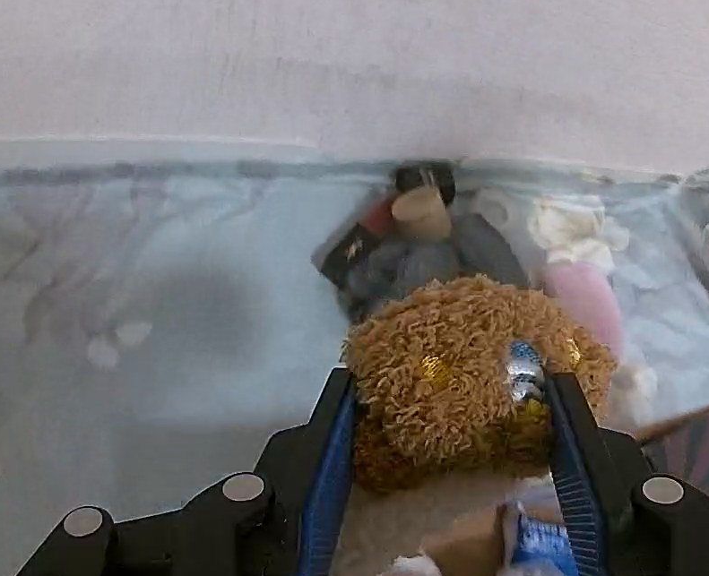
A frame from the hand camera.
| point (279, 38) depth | 271 millimeters. |
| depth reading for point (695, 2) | 262 millimeters. |
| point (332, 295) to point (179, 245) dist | 104 millimeters. |
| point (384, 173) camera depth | 394 millimeters. |
